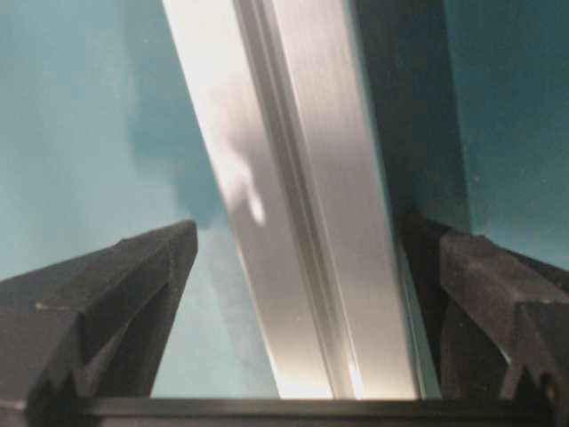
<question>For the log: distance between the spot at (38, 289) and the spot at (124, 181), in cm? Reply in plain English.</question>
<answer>A string stretched from the spot at (38, 289) to the spot at (124, 181) would measure 7.6 cm.</answer>
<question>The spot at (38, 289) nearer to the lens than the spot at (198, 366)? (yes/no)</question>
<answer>Yes</answer>
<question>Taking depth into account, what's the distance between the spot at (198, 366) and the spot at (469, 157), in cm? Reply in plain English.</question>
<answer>The direct distance between the spot at (198, 366) and the spot at (469, 157) works out to 10.9 cm.</answer>
